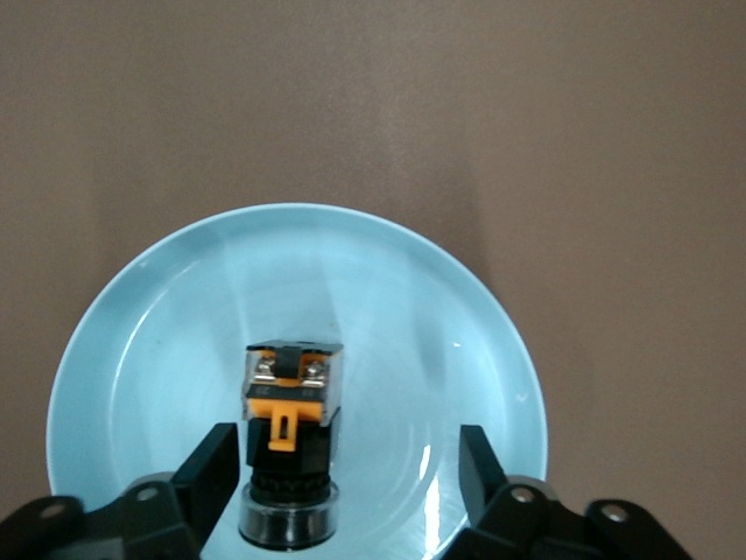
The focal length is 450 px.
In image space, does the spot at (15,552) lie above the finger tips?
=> No.
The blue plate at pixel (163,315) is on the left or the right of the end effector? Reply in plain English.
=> In this image, the blue plate at pixel (163,315) sits on the gripper's left.
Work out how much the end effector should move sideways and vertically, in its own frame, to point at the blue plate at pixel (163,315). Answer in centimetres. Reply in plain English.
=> To center the blue plate at pixel (163,315) on the tool axis, the gripper moves 7.3cm to the left and 4.9cm up.
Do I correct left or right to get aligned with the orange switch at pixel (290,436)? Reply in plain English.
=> In this image, the orange switch at pixel (290,436) sits on the gripper's left.
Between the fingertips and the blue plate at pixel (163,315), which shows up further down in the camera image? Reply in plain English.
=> The fingertips are further down in the camera image.
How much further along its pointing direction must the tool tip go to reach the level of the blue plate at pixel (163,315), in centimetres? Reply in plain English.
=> Along the gripper's pointing direction, the blue plate at pixel (163,315) lies ahead of the fingertips by 1.5cm.
